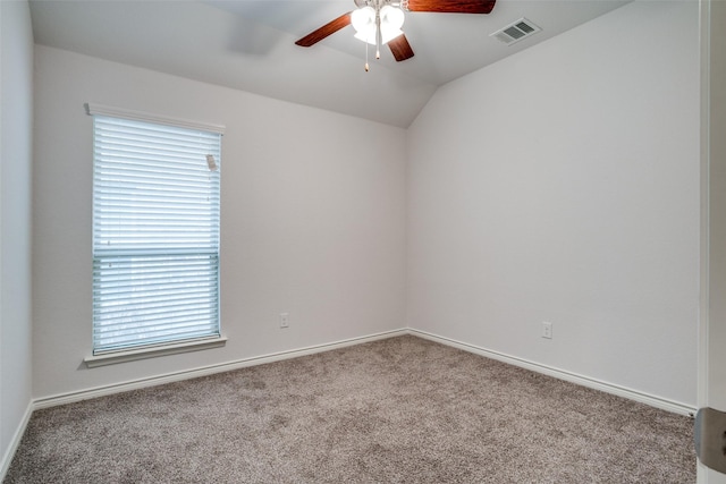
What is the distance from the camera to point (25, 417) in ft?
6.85

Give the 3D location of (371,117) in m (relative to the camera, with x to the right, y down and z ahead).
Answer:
(0.09, -1.34, 3.84)

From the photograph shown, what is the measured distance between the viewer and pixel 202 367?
9.53 feet

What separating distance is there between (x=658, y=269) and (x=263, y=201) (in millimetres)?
2990

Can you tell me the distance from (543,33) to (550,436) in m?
2.84

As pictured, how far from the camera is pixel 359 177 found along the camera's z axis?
382cm

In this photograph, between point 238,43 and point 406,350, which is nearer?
point 238,43

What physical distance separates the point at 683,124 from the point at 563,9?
3.63ft

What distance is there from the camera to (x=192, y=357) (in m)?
2.87

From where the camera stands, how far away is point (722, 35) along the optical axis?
15.6 inches

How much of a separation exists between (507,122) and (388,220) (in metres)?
1.56

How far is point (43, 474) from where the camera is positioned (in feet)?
5.51

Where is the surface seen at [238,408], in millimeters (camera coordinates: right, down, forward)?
(-814, 1092, 2340)

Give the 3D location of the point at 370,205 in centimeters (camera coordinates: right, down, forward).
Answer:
(8, -40, 390)

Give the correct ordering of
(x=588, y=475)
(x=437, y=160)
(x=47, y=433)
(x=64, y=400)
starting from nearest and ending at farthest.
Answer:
1. (x=588, y=475)
2. (x=47, y=433)
3. (x=64, y=400)
4. (x=437, y=160)

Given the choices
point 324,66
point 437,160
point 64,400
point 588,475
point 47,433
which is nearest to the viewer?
point 588,475

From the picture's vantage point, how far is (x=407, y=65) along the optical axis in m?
3.28

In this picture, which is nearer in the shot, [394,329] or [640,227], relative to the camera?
[640,227]

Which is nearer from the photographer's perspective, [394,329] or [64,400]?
[64,400]

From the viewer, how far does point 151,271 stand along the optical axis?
2.72 m

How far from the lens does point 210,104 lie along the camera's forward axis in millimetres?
2916

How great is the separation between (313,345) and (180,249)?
150 centimetres

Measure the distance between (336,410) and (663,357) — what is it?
7.01ft
